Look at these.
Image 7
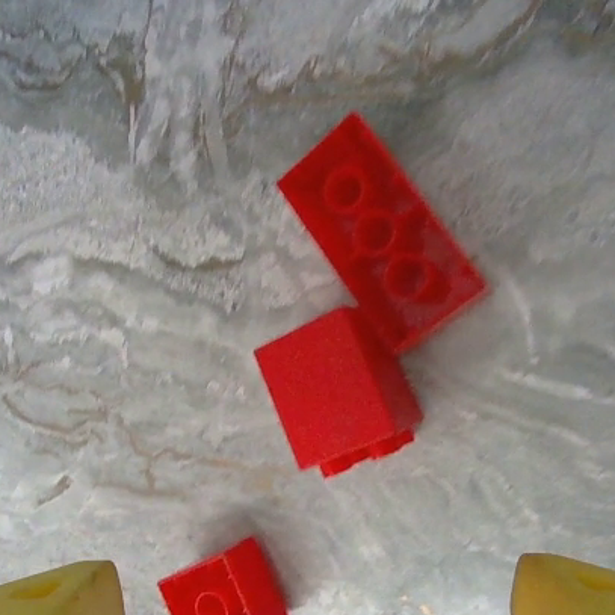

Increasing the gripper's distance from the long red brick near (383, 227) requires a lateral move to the left.
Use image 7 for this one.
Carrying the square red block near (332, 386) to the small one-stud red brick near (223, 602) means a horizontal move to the left in the frame.
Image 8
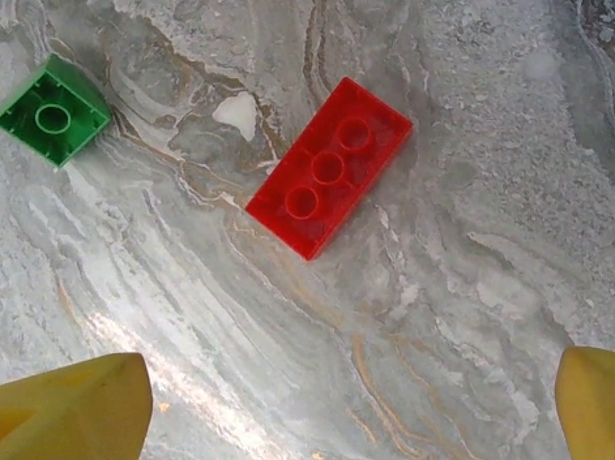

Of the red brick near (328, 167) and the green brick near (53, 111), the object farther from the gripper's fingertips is the green brick.
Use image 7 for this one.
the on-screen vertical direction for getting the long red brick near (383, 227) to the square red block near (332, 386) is down
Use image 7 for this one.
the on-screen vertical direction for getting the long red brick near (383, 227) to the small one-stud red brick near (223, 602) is down
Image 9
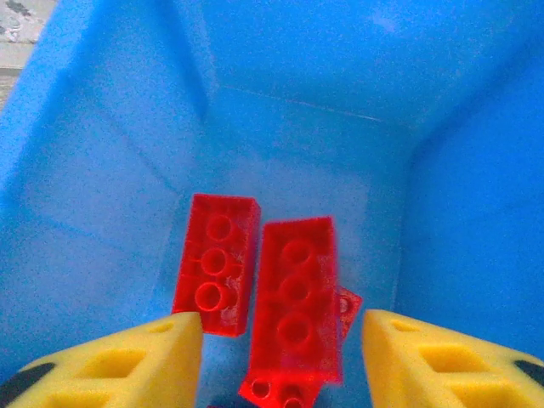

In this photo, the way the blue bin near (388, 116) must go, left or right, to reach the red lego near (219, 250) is left.
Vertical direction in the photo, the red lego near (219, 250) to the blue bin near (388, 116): up.
